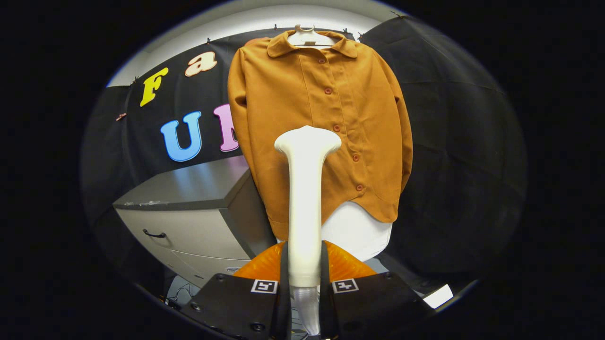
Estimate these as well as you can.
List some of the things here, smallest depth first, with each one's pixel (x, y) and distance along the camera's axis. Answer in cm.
orange button-up shirt: [276, 87], 27.4 cm
pink letter: [229, 144], 77.8 cm

